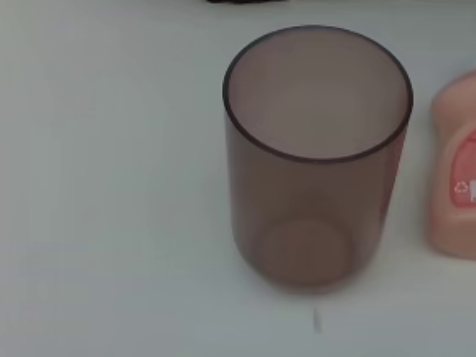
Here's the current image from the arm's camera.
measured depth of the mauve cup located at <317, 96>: 14.8 inches
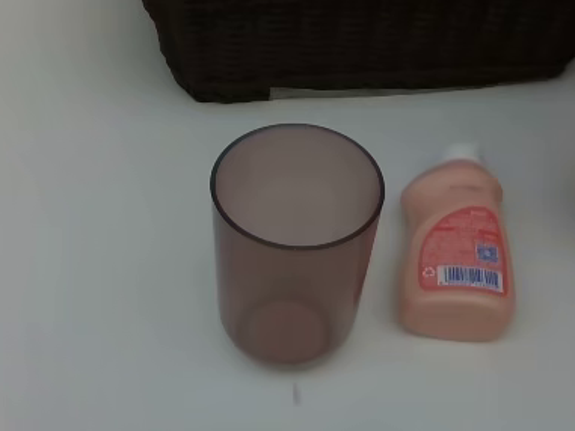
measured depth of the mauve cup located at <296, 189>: 14.8 inches
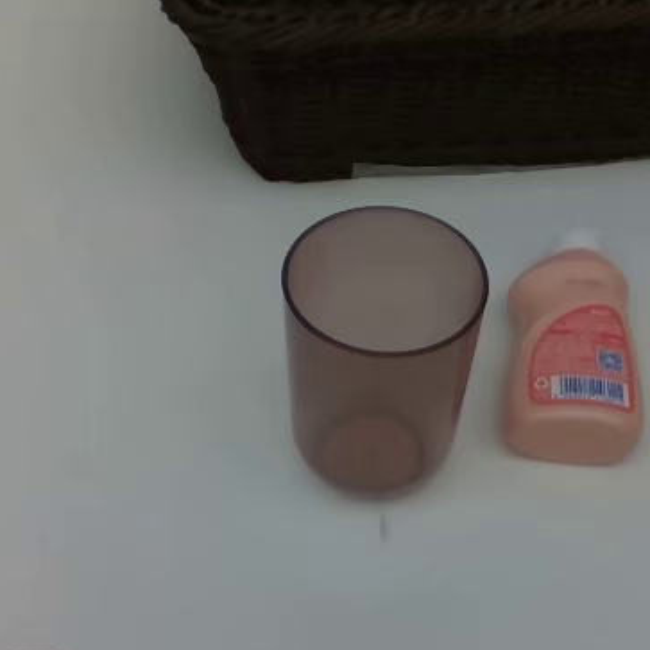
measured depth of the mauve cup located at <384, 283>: 14.8 inches
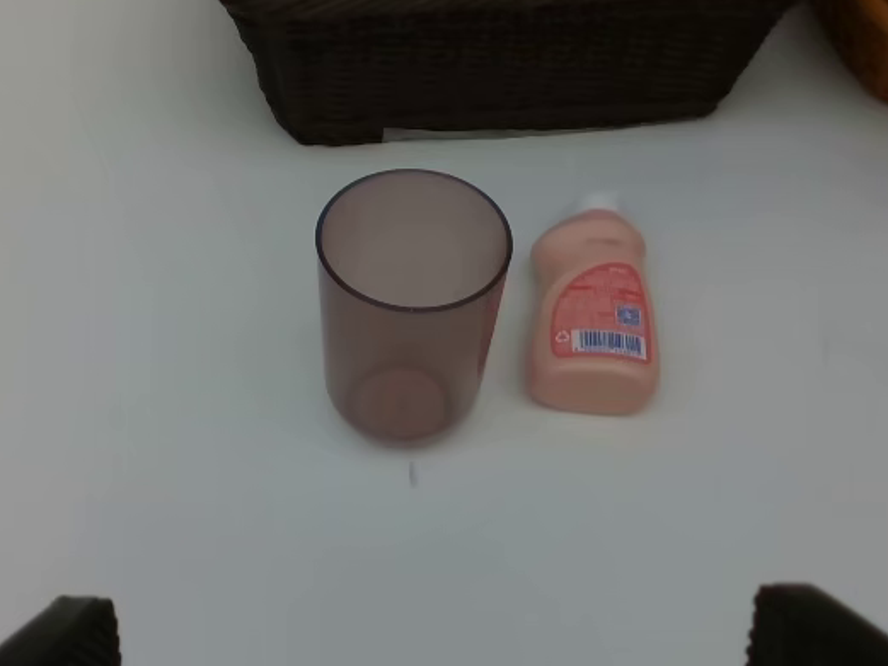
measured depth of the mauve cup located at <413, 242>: 14.8 inches
